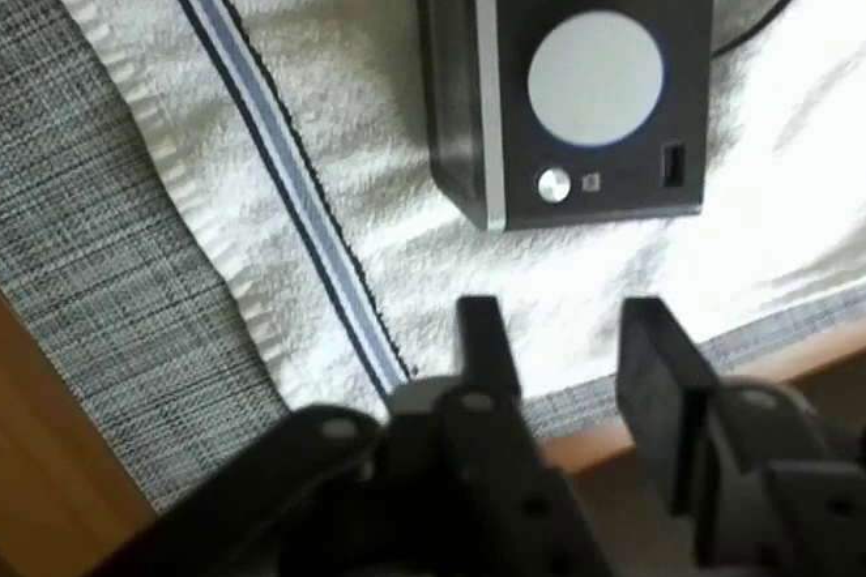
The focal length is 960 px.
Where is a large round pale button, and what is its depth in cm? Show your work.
Pixel: (596, 80)
Edges: (540, 124), (649, 34)
Apparent span = √((649 − 540)² + (124 − 34)²) = 141 px
True span ≈ 4.0 cm
Depth = focal length × true span ÷ apparent span = 960 × 4.0 ÷ 141 = 27.2 cm
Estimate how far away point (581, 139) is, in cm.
28.6
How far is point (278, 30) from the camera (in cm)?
33.7
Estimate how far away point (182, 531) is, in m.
0.10
